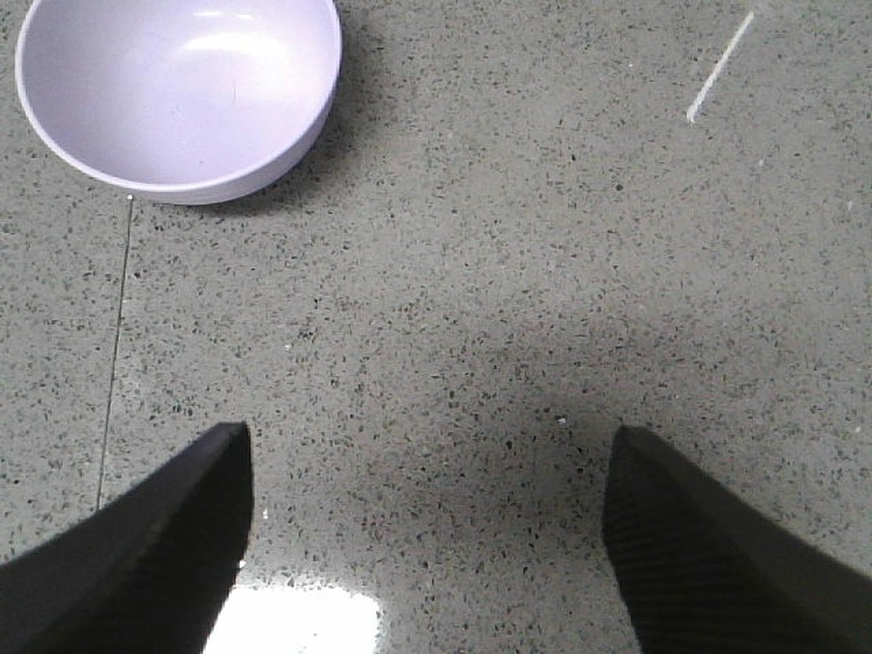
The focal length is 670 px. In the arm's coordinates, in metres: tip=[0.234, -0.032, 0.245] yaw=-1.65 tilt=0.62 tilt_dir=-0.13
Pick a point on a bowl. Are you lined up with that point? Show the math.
Bowl: pixel (192, 101)
Spot straight below the gripper: (408, 473)
Offset right in the image ≈ -0.110 m
Offset up in the image ≈ 0.175 m
Image right, in the arm's axes = (cos(yaw), sin(yaw)) = (cos(-1.65), sin(-1.65)) = (-0.079, -0.997)
Image up, in the arm's axes = (-sin(yaw), cos(yaw)) = (0.997, -0.079)
Move = offset right × image right + offset up × image up = -0.110 × (-0.079, -0.997) + 0.175 × (0.997, -0.079) = (0.183, 0.096) m
Target = tip + move = (0.234, -0.032) + (0.183, 0.096) = (0.417, 0.064) m
Length of the move = √(0.183² + 0.096²) = 0.207 m
Lined up (within 0.02 m)? 0.207 ≥ 0.02, so no
